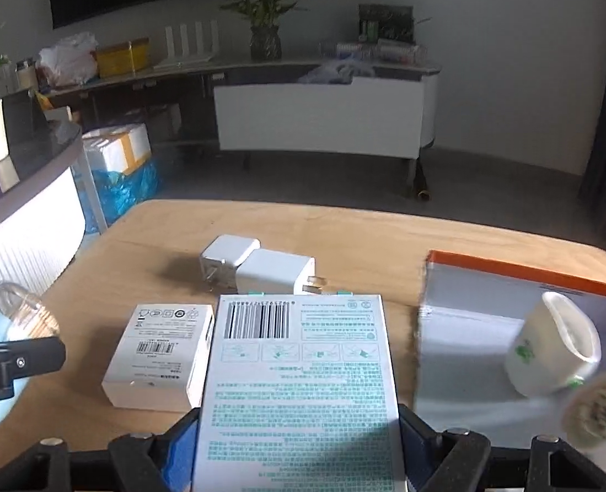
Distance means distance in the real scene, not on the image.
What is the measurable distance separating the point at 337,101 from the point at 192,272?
885mm

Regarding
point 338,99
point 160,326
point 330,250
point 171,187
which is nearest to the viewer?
point 160,326

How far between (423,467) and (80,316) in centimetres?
30.3

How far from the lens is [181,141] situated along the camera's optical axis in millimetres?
1409

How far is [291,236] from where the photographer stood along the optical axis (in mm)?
390

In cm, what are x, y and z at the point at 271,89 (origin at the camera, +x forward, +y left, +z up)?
(110.9, 8.8, 45.1)

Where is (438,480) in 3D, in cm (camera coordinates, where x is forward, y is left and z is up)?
(6.4, -2.6, -4.3)

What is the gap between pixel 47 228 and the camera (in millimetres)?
576

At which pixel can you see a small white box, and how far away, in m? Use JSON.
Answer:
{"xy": [159, 360], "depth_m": 0.227}

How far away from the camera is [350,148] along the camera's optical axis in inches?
46.00

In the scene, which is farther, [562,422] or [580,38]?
[580,38]

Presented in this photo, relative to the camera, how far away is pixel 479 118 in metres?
1.381

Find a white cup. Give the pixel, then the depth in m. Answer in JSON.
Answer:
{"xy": [553, 348], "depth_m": 0.191}

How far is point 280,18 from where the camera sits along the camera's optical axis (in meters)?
1.335

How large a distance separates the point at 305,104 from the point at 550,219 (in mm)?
875

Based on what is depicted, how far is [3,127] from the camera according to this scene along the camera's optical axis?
55.2cm

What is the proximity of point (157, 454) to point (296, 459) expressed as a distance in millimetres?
37

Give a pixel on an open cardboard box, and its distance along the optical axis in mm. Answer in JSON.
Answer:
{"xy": [459, 348], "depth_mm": 259}

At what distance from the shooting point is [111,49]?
4.337 ft

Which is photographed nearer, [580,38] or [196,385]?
[196,385]

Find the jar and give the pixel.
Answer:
(18,315)
